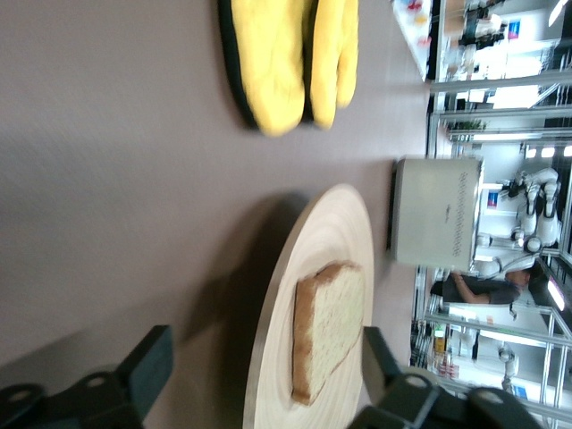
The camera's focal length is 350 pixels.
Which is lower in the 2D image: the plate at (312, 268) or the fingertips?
The fingertips
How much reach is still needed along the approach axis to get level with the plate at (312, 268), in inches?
Approx. 6.0 inches
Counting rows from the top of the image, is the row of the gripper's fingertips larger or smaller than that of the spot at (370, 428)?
Smaller
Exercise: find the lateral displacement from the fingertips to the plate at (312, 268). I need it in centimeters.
Right: 3.1 centimeters
